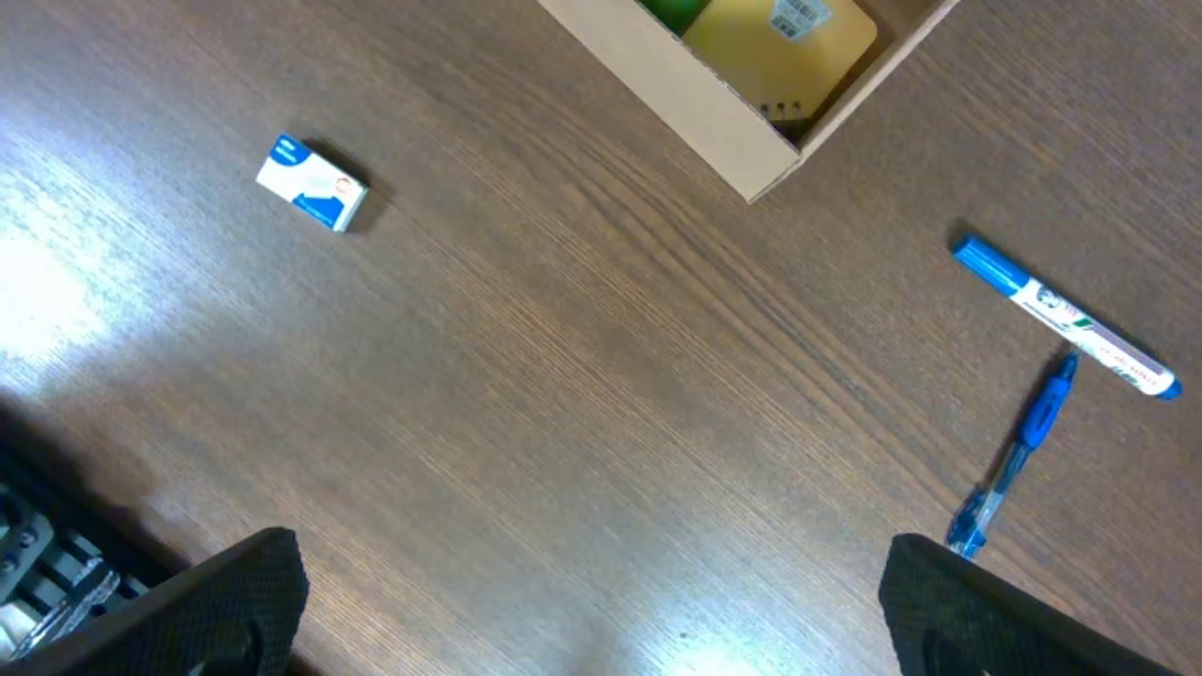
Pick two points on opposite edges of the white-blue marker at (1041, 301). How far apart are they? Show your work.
Real span ≈ 14.1 cm
Endpoints: (958, 244), (1177, 396)
Span in the image = √((1177 − 958)² + (396 − 244)²) = 267 px
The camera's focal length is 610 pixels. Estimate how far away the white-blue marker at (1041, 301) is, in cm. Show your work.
Distance = focal length × real span ÷ span in the image = 610 × 14.1 ÷ 267 = 32.2 cm
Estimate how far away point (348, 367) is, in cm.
35.1
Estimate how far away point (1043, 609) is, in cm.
6.8
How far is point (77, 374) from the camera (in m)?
0.36
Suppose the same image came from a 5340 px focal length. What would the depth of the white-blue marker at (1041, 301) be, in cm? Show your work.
Distance = focal length × real span ÷ span in the image = 5340 × 14.1 ÷ 267 = 282.0 cm
